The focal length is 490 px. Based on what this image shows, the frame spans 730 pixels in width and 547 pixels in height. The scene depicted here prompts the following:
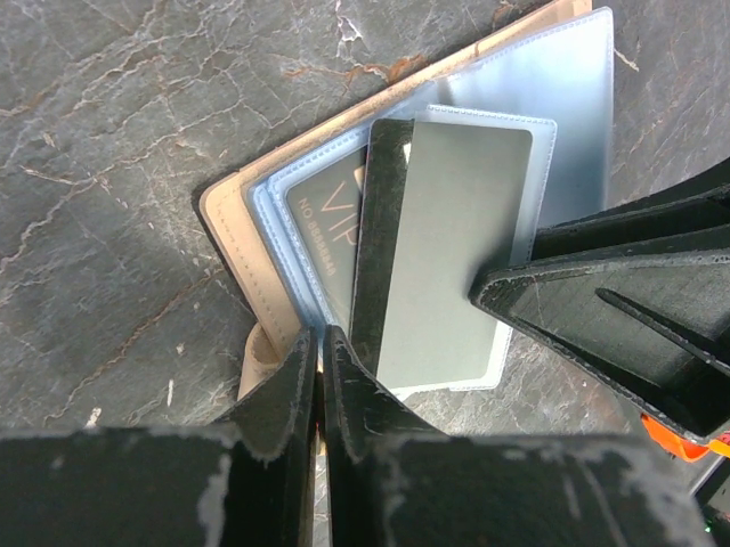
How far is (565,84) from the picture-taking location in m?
0.181

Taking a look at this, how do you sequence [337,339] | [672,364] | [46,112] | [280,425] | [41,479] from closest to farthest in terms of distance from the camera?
[41,479], [280,425], [46,112], [337,339], [672,364]

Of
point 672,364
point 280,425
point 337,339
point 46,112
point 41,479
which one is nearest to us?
point 41,479

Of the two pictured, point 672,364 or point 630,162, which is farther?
point 630,162

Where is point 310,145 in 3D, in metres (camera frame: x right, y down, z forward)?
(-0.015, -0.036, 0.138)

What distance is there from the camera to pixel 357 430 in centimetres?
7.5

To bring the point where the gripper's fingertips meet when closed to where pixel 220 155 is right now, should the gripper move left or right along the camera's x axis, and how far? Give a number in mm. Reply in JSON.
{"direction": "left", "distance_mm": 23}

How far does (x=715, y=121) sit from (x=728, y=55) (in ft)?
0.109

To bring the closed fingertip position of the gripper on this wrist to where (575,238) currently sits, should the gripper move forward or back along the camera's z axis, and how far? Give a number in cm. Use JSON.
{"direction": "forward", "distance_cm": 2.0}

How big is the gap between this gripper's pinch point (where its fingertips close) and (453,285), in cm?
4.7

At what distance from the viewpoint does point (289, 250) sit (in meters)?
0.136

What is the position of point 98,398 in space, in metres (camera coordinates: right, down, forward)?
(-0.069, 0.032, 0.121)

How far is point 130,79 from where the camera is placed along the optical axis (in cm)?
10.8

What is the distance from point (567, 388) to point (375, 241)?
17.2 centimetres

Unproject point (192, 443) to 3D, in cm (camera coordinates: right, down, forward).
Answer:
(-1.2, 1.2, 3.3)

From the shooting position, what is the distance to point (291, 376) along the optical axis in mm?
100

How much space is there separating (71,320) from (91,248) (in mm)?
18

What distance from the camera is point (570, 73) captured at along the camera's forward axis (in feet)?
0.597

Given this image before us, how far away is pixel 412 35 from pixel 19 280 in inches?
4.96

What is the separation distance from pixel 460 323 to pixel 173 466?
0.145 meters

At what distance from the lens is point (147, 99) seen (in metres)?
0.111

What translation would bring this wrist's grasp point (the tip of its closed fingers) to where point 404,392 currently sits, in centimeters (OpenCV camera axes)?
(2.7, 2.3, 2.5)

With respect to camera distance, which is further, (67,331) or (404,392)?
(404,392)

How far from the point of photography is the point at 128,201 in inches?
4.48

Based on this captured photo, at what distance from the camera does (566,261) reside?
15.1cm

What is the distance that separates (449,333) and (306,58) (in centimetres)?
9.7
